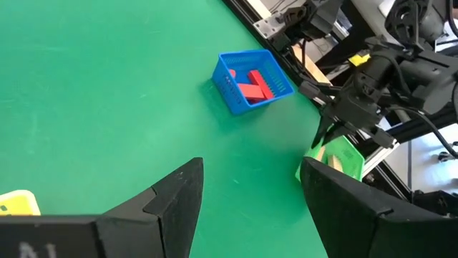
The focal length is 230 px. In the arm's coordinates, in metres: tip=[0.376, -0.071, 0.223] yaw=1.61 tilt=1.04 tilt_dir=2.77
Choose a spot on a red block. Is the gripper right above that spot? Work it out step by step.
Red block: pixel (255, 76)
Spot straight below the gripper: (130, 233)
Error right in the picture ≈ 0.175 m
Error up in the picture ≈ 0.318 m
Picture right, in the arm's axes = (cos(yaw), sin(yaw)) = (cos(1.61), sin(1.61)) = (-0.039, 0.999)
Picture up, in the arm's axes = (-sin(yaw), cos(yaw)) = (-0.999, -0.039)
Move = error right × picture right + error up × picture up = 0.175 × (-0.039, 0.999) + 0.318 × (-0.999, -0.039) = (-0.325, 0.162) m
Goal = tip + move = (0.376, -0.071) + (-0.325, 0.162) = (0.051, 0.091) m
Distance to move = √((-0.325)² + 0.162²) = 0.363 m
Lined up (within 0.02 m)? 0.363 ≥ 0.02, so no
